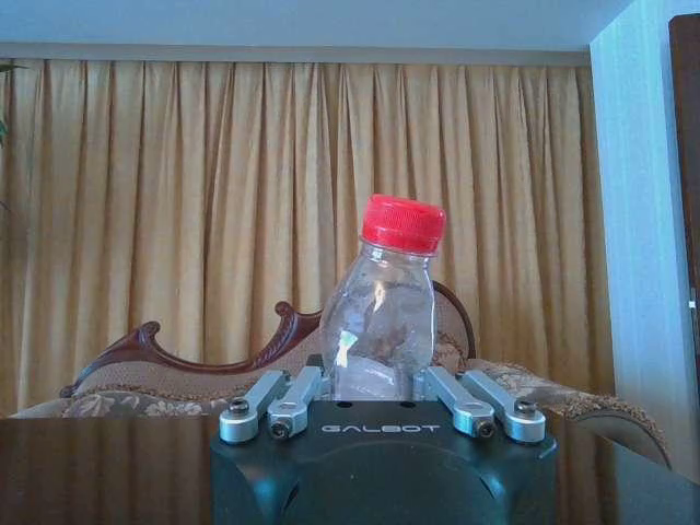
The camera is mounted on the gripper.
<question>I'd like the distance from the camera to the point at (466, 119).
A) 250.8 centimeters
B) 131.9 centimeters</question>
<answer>A)</answer>
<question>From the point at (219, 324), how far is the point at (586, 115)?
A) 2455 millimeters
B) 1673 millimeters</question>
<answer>A)</answer>
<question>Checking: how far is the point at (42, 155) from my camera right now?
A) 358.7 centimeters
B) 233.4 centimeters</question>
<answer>B)</answer>
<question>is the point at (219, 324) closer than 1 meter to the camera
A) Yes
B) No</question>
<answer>B)</answer>
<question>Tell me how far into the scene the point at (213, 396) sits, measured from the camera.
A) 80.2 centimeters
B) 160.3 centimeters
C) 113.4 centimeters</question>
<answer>B)</answer>
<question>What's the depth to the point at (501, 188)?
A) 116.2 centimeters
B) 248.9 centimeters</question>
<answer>B)</answer>
